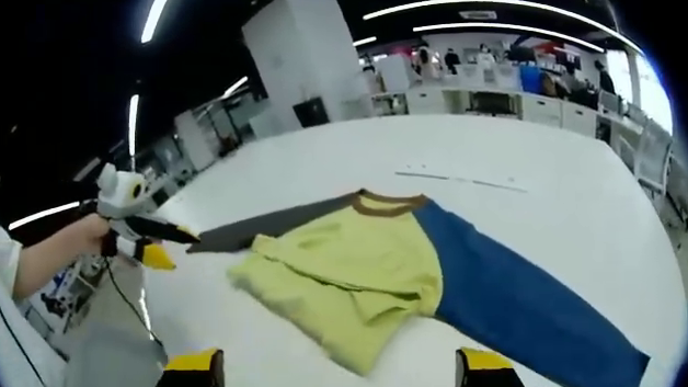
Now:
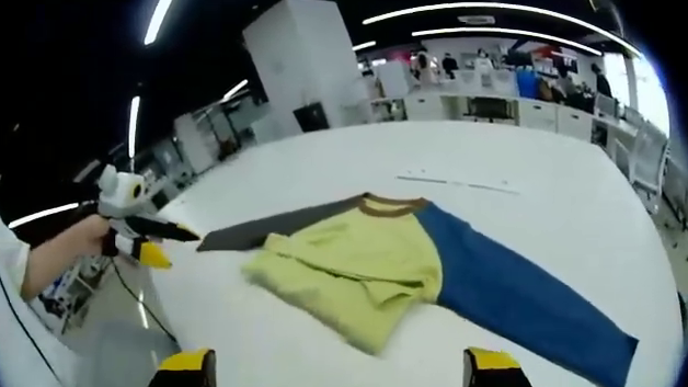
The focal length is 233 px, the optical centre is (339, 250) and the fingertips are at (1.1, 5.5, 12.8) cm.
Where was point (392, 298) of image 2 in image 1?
[384, 313]
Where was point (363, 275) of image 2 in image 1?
[353, 285]
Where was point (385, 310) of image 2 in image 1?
[376, 326]
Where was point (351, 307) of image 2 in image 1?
[338, 320]
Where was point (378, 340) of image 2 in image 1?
[367, 359]
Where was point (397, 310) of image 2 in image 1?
[389, 325]
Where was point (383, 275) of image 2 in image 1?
[376, 285]
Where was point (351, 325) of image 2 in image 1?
[337, 341]
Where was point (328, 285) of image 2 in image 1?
[314, 294]
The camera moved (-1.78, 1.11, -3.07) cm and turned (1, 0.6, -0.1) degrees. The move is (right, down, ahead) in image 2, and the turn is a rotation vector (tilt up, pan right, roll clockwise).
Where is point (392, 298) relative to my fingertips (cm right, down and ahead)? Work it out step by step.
In image 1: (384, 313)
Lens distortion: small
Without the rotation = (384, 313) rotated by (-1, -0.6, 0.1) degrees = (382, 317)
Shift in y = 317 − 298 = 19 px
Pixels from centre = 317 − 250 = 67 px
Depth = (focal length × move down − pixels from centre × move ahead) ÷ shift = (233 × 1.11 − 67 × (-3.07)) ÷ 19 = (258.63 − (-205.69)) ÷ 19 = 464.32 ÷ 19 = 24.4 cm
Right of the camera ≈ 5.8 cm
Down from the camera ≈ 5.3 cm
Offset = (right, down, depth) − fingertips = (5.8, 5.3, 24.4) − (1.1, 5.5, 12.8) = (4.7, -0.2, 11.6) cm
Is that point where the fingertips would close? no
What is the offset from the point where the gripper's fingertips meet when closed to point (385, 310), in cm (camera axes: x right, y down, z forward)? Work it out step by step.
In image 1: (376, 326)
Lens distortion: small
Without the rotation = (376, 326) rotated by (-1, -0.6, 0.1) degrees = (374, 330)
Shift in y = 330 − 310 = 20 px
Pixels from centre = 330 − 250 = 80 px
Depth = (focal length × move down − pixels from centre × move ahead) ÷ shift = (233 × 1.11 − 80 × (-3.07)) ÷ 20 = (258.63 − (-245.6)) ÷ 20 = 504.23 ÷ 20 = 25.2 cm
Right of the camera ≈ 5.2 cm
Down from the camera ≈ 6.8 cm
Offset = (right, down, depth) − fingertips = (5.2, 6.8, 25.2) − (1.1, 5.5, 12.8) = (4.1, 1.3, 12.4) cm
Is that point where the fingertips would close? no
